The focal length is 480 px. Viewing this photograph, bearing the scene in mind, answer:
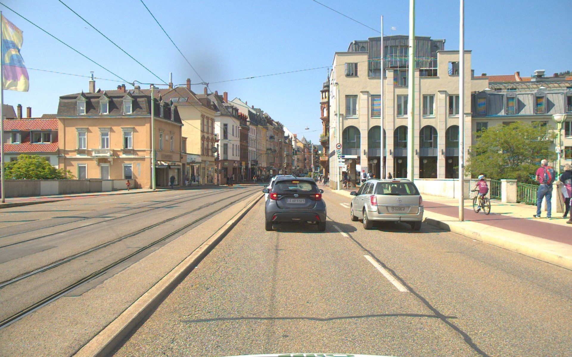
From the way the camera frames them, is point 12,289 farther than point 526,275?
No

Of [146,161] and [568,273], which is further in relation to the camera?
[146,161]

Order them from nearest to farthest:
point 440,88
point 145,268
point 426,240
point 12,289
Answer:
point 12,289 < point 145,268 < point 426,240 < point 440,88

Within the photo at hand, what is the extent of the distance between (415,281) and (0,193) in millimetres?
33211

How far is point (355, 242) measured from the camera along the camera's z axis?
444 inches

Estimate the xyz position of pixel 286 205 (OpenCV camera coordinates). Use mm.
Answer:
(-113, 775, 13219)

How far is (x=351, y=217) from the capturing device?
18343mm

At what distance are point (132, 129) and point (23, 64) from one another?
29.5 meters

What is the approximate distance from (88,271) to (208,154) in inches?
2890

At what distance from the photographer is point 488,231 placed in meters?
12.2

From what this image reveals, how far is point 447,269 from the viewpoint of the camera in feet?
26.6

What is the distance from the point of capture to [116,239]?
1129cm

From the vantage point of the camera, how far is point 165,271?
23.7 ft

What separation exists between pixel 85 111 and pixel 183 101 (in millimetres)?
23162

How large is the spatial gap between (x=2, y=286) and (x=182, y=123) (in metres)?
70.8

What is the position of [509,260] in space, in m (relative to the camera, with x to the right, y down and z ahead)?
(4.10, 1.52, 9.01)

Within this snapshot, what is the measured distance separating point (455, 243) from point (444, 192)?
19.3 meters

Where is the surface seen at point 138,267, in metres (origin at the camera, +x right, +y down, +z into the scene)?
(-2.39, 1.38, 7.55)

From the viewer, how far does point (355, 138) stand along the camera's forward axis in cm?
5404

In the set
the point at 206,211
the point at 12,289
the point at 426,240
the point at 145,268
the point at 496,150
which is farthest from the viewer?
the point at 496,150

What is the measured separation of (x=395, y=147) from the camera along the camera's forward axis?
2133 inches

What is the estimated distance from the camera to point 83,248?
32.1 feet
